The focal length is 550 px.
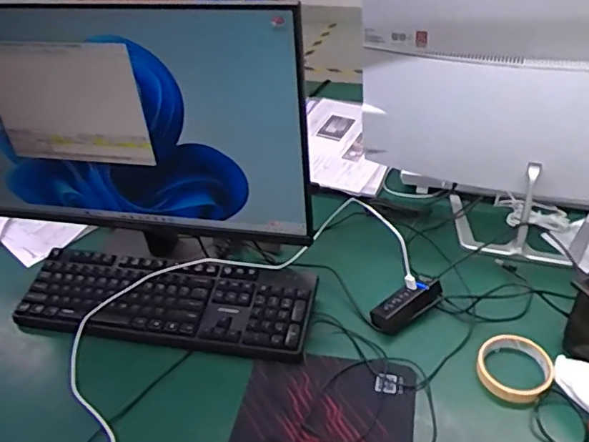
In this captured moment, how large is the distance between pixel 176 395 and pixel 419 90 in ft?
1.880

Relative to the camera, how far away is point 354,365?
72.1cm

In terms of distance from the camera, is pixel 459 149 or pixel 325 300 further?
pixel 459 149

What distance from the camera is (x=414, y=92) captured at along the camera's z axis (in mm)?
856

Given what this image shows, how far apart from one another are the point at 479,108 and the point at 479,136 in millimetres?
51

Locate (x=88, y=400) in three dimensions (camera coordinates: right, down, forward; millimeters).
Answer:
(-273, 238, 728)

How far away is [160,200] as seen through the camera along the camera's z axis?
782mm

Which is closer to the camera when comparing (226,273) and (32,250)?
(226,273)

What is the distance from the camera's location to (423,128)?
0.897 metres

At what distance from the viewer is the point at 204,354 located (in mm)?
752

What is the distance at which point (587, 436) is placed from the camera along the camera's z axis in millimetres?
617

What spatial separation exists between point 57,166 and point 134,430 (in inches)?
15.47

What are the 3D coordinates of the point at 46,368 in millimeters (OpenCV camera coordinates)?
(-356, 211, 787)

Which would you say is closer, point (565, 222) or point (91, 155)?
point (91, 155)

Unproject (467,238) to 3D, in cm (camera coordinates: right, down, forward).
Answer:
(28.7, 2.9, 90.4)

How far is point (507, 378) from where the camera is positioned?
70.7 centimetres

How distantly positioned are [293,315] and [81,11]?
471mm

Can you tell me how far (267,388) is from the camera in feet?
2.295

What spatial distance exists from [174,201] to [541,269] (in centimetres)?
55.4

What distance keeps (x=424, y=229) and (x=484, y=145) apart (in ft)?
0.549

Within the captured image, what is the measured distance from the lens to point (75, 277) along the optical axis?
34.31 inches

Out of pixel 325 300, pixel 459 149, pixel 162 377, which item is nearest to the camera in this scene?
pixel 162 377

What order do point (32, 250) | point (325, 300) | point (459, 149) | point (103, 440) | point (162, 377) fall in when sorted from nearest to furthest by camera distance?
point (103, 440) → point (162, 377) → point (325, 300) → point (459, 149) → point (32, 250)
